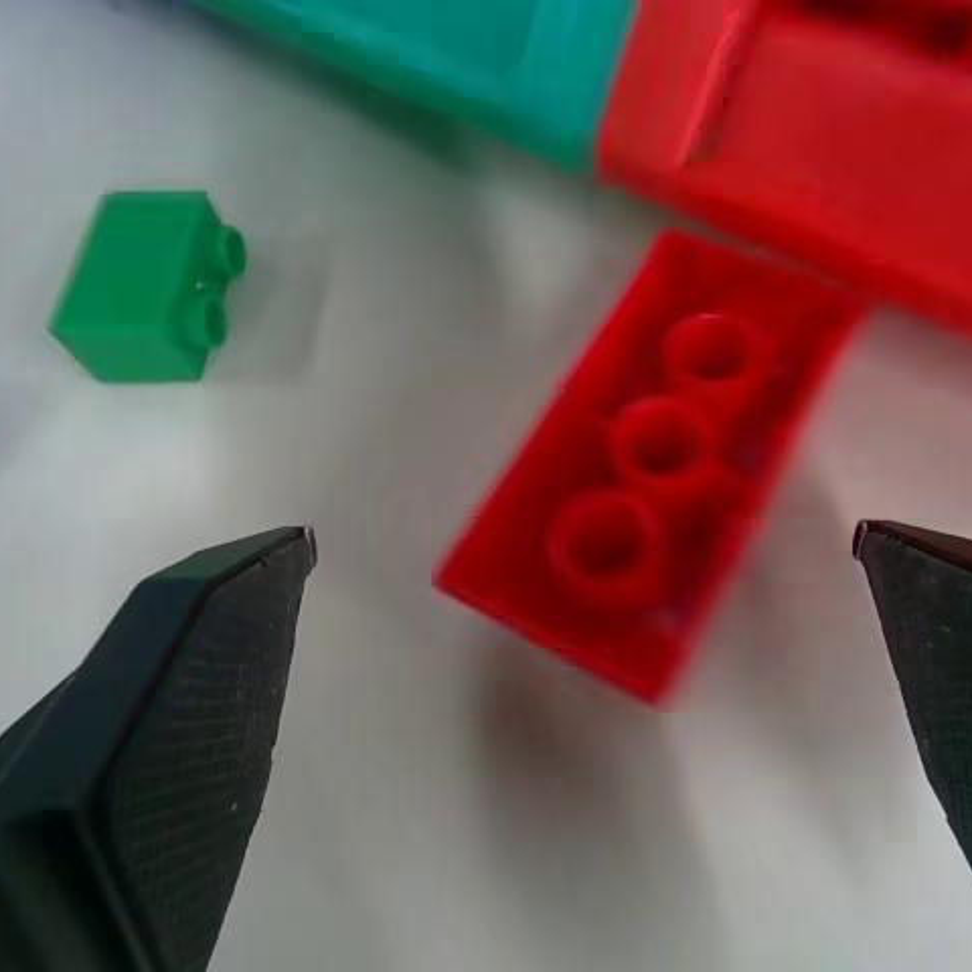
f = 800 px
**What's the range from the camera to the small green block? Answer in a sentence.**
It's about 0.136 meters away.

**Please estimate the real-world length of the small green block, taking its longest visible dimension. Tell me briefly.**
Somewhere around 0.038 meters.

